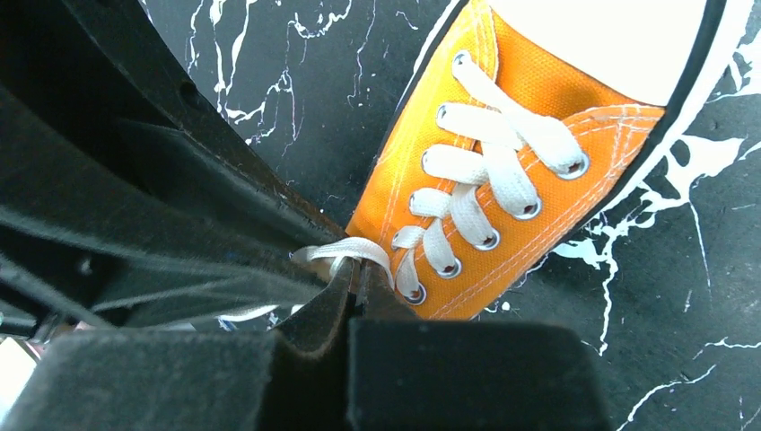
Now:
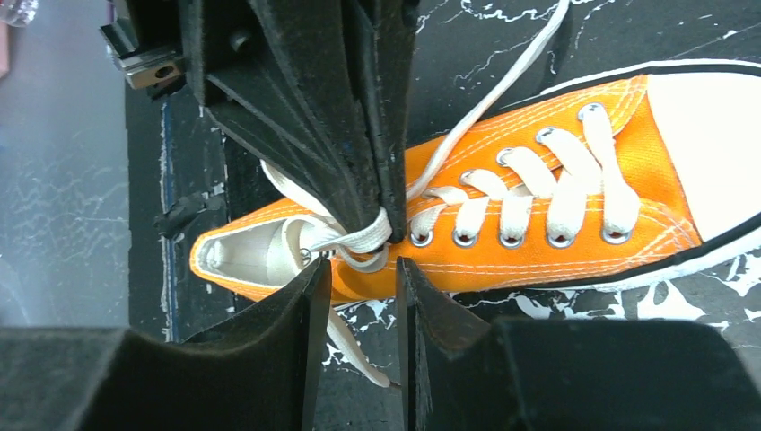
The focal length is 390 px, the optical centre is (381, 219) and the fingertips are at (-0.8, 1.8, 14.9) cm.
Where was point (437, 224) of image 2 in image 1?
[419, 274]
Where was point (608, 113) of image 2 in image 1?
[475, 55]
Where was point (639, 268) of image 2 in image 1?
[626, 171]
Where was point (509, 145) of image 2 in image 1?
[424, 148]
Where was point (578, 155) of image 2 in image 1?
[480, 122]
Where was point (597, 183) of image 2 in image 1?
[515, 137]
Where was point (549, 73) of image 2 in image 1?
[412, 31]
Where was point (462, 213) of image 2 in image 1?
[428, 249]
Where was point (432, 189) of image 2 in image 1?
[394, 237]
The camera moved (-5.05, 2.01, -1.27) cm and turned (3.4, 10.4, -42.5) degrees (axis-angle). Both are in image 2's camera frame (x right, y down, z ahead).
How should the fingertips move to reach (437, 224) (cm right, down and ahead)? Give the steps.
Same point in image 1: (419, 274)
Lens distortion: small
Corrected for the turn = (419, 274) rotated by (-3.4, -10.4, 42.5) degrees = (298, 282)
Shift in x = 298 - 437 = -139 px
Pixels from centre = 298 - 381 = -83 px
Depth = (focal length * move right - pixels from centre * move ahead) / shift = (390 * (-5.05) - (-83) * (-1.27)) / (-139) = (-1969.5 - 105.41) / (-139) = -2074.91 / (-139) = 14.9 cm
Right of the camera = (x - centre x) * depth / focal length = (437 - 381) * 14.9 / 390 = 2.1 cm
Down from the camera = (y - centre y) * depth / focal length = (224 - 219) * 14.9 / 390 = 0.2 cm
From the fingertips = (right, down, depth) - fingertips = (2.1, 0.2, 14.9) - (-0.8, 1.8, 14.9) = (2.9, -1.6, 0.0) cm
Would closing now pinch that exact spot? maybe
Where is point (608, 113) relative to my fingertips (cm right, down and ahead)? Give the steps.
Same point in image 1: (475, 55)
Lens distortion: small
Corrected for the turn = (475, 55) rotated by (-3.4, -10.4, 42.5) degrees = (479, 162)
Shift in x = 479 - 608 = -129 px
Pixels from centre = 479 - 381 = 98 px
Depth = (focal length * move right - pixels from centre * move ahead) / shift = (390 * (-5.05) - 98 * (-1.27)) / (-129) = (-1969.5 - (-124.46)) / (-129) = -1845.04 / (-129) = 14.3 cm
Right of the camera = (x - centre x) * depth / focal length = (608 - 381) * 14.3 / 390 = 8.3 cm
Down from the camera = (y - centre y) * depth / focal length = (113 - 219) * 14.3 / 390 = -3.9 cm
From the fingertips = (right, down, depth) - fingertips = (8.3, -3.9, 14.3) - (-0.8, 1.8, 14.9) = (9.1, -5.7, -0.6) cm
Would closing now pinch that exact spot? no
